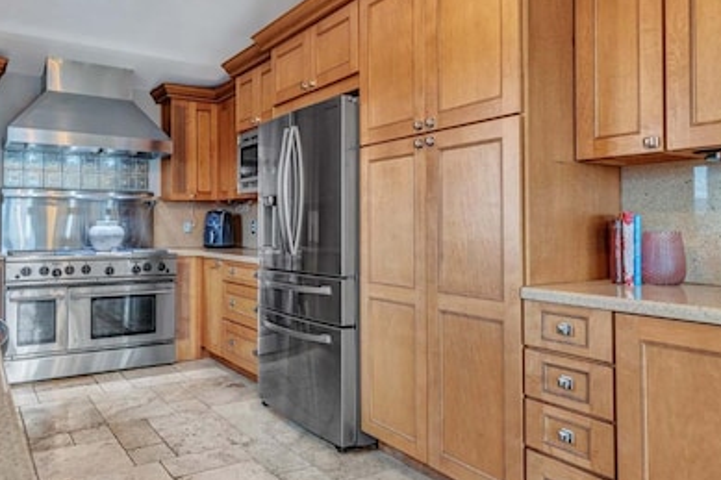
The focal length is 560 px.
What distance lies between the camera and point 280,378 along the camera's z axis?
314 cm

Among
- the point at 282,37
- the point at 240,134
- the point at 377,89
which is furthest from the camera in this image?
the point at 240,134

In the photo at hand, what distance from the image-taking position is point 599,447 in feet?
6.13

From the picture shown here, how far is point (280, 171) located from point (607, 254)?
165 centimetres

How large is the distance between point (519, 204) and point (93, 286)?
3.13 metres

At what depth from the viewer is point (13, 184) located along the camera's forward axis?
424 cm

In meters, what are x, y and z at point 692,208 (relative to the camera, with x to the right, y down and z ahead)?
(1.22, -0.12, 2.27)

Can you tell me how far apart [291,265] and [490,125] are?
1347 millimetres

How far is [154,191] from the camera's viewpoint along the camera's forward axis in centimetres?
493

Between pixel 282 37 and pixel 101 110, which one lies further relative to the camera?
pixel 101 110

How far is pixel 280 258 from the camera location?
3.14m

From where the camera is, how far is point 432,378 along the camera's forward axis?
7.86 feet

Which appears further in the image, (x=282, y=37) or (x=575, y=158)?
(x=282, y=37)

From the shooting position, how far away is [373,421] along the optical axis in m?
2.70

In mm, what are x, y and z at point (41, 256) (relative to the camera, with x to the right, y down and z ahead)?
(-2268, 119, 3720)

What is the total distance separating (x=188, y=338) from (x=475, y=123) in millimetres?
3087

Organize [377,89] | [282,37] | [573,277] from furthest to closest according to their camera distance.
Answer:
[282,37]
[377,89]
[573,277]

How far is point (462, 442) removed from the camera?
2278mm

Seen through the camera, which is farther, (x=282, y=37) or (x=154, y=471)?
(x=282, y=37)

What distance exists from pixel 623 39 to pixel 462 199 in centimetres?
79

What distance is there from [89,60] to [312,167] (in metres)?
2.66

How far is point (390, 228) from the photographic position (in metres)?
2.60

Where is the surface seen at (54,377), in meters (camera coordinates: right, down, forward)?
(-2.16, 0.97, 3.72)
